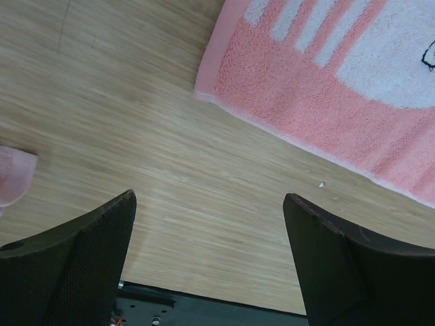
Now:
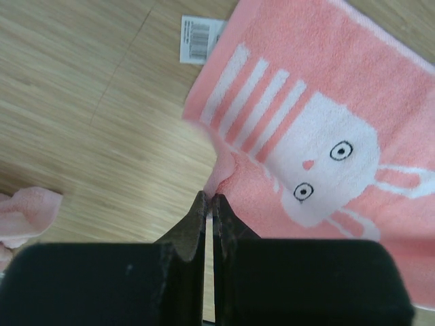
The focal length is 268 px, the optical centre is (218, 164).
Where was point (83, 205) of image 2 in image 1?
[65, 168]
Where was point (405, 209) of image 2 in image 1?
out of view
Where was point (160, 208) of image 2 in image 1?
[161, 168]
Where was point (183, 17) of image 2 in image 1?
out of view
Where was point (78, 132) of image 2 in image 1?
[44, 63]
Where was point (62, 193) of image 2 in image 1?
[37, 153]
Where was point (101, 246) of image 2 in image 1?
on the gripper
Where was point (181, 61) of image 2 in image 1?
out of view
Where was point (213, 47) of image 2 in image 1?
out of view
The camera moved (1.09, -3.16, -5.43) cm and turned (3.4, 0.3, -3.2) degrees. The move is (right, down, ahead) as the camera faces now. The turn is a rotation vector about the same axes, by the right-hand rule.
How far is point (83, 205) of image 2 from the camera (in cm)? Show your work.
Same point in image 1: (65, 168)
Lens distortion: small
With the camera's turn undone = (65, 168) rotated by (-3.4, -0.3, 3.2) degrees = (62, 175)
Shift in y = 175 - 205 = -30 px
Pixels from centre = 175 - 164 = 11 px
Depth = (focal length * move down - pixels from centre * move ahead) / shift = (268 * (-3.16) - 11 * (-5.43)) / (-30) = (-846.88 - (-59.73)) / (-30) = -787.15 / (-30) = 26.2 cm
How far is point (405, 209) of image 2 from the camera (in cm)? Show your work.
Same point in image 1: out of view, so can't triangulate
Depth ≈ 27.6 cm
